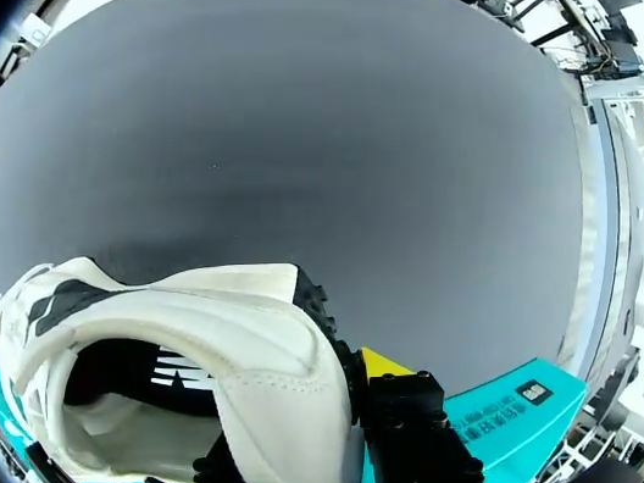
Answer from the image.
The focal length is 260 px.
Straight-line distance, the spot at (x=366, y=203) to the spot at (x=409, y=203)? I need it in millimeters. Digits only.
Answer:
48
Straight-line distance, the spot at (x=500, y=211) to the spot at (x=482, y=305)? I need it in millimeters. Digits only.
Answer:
128
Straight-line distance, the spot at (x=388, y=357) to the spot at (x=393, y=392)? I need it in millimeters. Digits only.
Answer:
216
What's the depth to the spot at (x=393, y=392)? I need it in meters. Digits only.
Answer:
0.075
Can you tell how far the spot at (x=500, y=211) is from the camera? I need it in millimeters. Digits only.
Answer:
279
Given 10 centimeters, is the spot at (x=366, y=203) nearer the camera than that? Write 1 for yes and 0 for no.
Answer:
0
